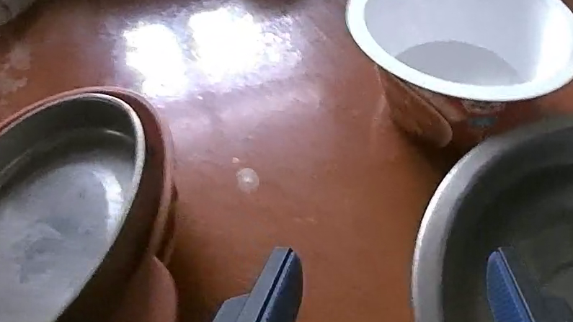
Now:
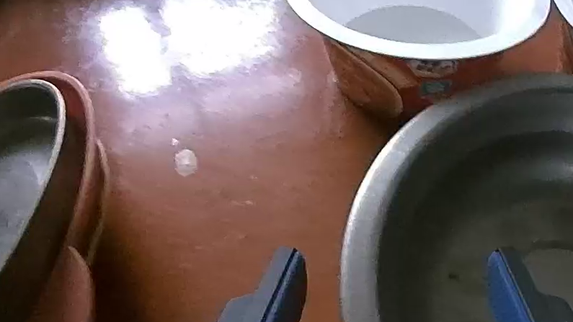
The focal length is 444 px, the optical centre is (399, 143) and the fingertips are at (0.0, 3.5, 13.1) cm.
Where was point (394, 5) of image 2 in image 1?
[439, 40]
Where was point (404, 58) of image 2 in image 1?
[460, 98]
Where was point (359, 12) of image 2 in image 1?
[408, 46]
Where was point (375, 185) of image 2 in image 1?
[438, 211]
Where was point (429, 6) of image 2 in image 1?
[471, 42]
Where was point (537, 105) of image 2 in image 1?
[572, 141]
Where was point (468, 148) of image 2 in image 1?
[514, 179]
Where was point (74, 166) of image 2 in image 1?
[154, 182]
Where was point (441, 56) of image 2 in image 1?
[492, 97]
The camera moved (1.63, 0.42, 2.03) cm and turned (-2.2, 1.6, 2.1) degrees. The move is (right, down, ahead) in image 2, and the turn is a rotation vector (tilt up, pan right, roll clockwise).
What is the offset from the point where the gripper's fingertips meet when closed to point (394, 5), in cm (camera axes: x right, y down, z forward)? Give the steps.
Same point in image 1: (439, 40)
Lens distortion: small
Without the rotation = (439, 40) rotated by (2.2, -1.6, -2.1) degrees = (423, 21)
Disparity in x = 423 - 394 = 29 px
Pixels from centre = 423 - 399 = 24 px
Depth = (focal length * move right - pixels from centre * move ahead) / disparity = (444 * 1.63 - 24 * 2.03) / 29 = (723.72 - 48.72) / 29 = 675 / 29 = 23.3 cm
Right of the camera ≈ -0.2 cm
Down from the camera ≈ -7.5 cm
From the fingertips = (right, down, depth) - fingertips = (-0.2, -7.5, 23.3) - (0.0, 3.5, 13.1) = (-0.2, -11.0, 10.2) cm
Between the fingers? no
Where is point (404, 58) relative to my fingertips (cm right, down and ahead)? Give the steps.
Same point in image 1: (460, 98)
Lens distortion: small
Without the rotation = (460, 98) rotated by (2.2, -1.6, -2.1) degrees = (446, 79)
Disparity in x = 446 - 404 = 42 px
Pixels from centre = 446 - 399 = 47 px
Depth = (focal length * move right - pixels from centre * move ahead) / disparity = (444 * 1.63 - 47 * 2.03) / 42 = (723.72 - 95.41) / 42 = 628.31 / 42 = 15.0 cm
Right of the camera = (x - centre x) * depth / focal length = (404 - 399) * 15.0 / 444 = 0.2 cm
Down from the camera = (y - centre y) * depth / focal length = (58 - 143) * 15.0 / 444 = -2.9 cm
From the fingertips = (right, down, depth) - fingertips = (0.2, -2.9, 15.0) - (0.0, 3.5, 13.1) = (0.2, -6.4, 1.9) cm
Between the fingers? no
